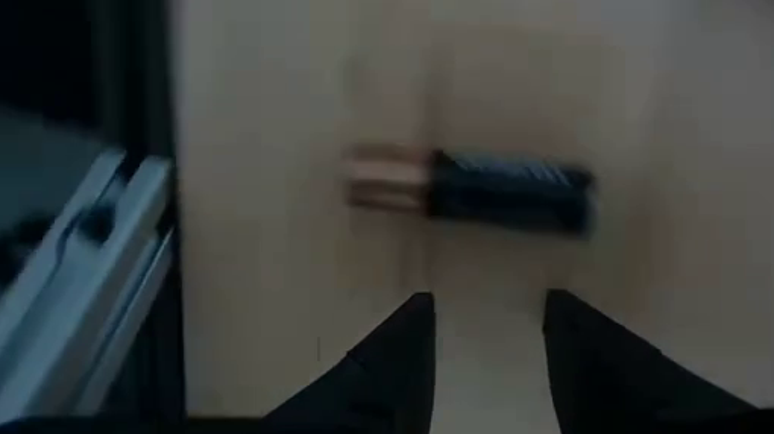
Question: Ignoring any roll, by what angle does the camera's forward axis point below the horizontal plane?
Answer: 69 degrees

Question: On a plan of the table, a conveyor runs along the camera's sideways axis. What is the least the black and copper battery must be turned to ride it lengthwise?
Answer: 3 degrees

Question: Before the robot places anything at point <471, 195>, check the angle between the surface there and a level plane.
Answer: 7 degrees

